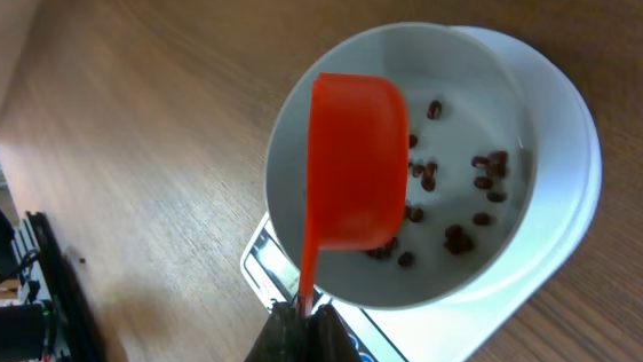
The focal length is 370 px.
the bowl located at (463,84) distance from lens: 174 millimetres
depth at the surface at (360,213): 95 millimetres
the surface at (148,193) depth: 398 millimetres
measured depth of the red scoop located at (355,163): 96 millimetres
the surface at (569,116) camera range: 161 millimetres
